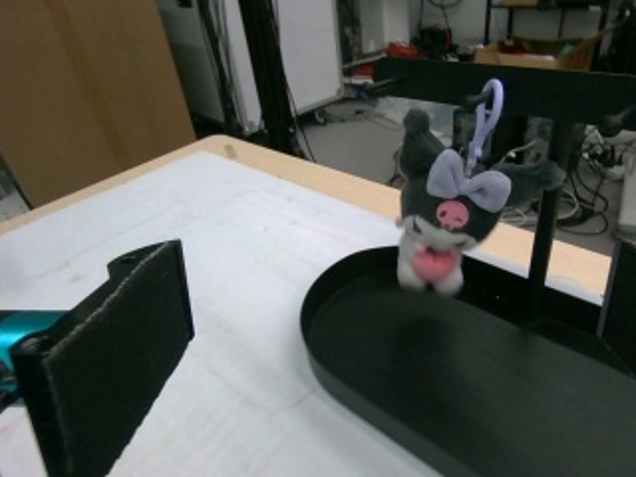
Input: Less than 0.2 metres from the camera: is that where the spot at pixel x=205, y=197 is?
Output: No.
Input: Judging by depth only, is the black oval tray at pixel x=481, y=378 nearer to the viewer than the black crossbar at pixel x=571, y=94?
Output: No.
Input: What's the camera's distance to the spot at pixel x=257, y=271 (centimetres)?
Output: 42.4 centimetres.
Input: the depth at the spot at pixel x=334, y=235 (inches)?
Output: 17.9 inches.
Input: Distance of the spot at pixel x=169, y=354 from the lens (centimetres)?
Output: 8.5 centimetres.
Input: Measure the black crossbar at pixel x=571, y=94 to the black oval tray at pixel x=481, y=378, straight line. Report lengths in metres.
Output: 0.187 metres.
